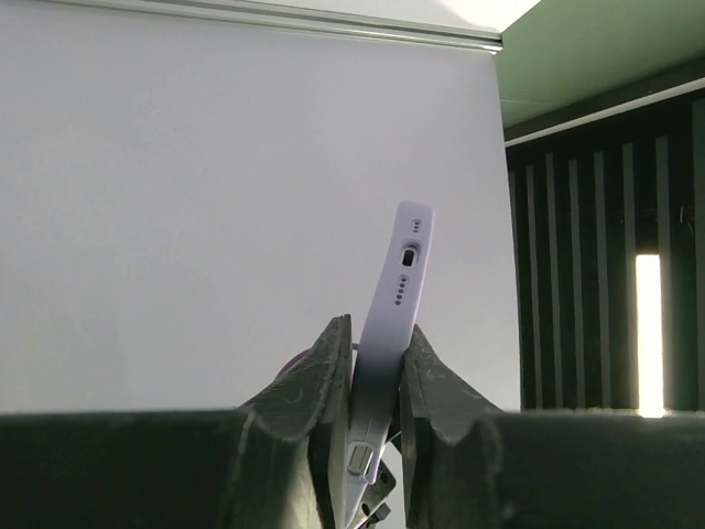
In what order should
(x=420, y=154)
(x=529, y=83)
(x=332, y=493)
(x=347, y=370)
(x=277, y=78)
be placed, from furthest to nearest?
(x=529, y=83)
(x=420, y=154)
(x=277, y=78)
(x=347, y=370)
(x=332, y=493)

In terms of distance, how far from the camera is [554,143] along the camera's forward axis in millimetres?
2294

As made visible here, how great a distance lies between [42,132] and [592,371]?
2.386 meters

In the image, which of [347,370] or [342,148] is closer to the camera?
[347,370]

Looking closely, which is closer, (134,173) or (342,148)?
(134,173)

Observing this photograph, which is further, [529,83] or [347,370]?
[529,83]

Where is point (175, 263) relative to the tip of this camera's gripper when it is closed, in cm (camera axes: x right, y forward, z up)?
(-28.9, 62.8, 2.1)

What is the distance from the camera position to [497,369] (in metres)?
0.976

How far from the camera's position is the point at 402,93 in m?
0.901

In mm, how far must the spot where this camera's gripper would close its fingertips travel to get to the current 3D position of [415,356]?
44

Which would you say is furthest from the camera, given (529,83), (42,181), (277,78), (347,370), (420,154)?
(529,83)

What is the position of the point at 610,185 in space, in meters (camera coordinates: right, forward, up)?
(1.175, 2.070, 0.358)

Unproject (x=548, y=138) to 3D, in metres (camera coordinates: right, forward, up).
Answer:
(0.969, 2.279, 0.624)

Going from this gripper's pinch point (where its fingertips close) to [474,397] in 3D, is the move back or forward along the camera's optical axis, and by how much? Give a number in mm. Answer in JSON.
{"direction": "back", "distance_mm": 65}

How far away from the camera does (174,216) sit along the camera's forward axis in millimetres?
776

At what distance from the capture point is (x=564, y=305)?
2.411m

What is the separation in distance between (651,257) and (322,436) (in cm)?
221.7

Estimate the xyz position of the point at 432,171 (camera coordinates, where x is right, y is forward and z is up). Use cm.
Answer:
(15.8, 92.3, 18.2)

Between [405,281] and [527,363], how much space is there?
2831mm

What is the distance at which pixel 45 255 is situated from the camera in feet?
2.360

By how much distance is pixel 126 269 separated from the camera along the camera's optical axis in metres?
0.754

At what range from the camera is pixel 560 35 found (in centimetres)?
150.4

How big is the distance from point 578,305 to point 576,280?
0.423ft

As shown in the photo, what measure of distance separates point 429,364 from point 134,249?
0.747 m

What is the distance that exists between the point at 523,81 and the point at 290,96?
136.7cm

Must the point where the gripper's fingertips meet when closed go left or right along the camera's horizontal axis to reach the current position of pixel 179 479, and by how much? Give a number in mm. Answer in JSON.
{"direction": "left", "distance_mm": 20}

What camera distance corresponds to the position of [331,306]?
86.0cm
